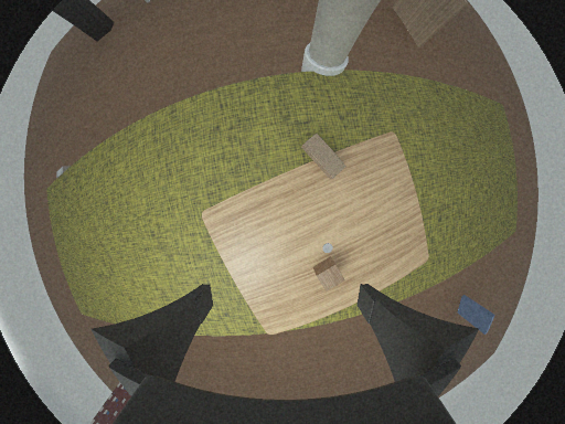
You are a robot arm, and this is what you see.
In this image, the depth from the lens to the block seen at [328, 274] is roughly 310 millimetres.
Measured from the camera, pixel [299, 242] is 344 millimetres away.
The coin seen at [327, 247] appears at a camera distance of 343 millimetres.
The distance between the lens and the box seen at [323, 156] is 301 millimetres.
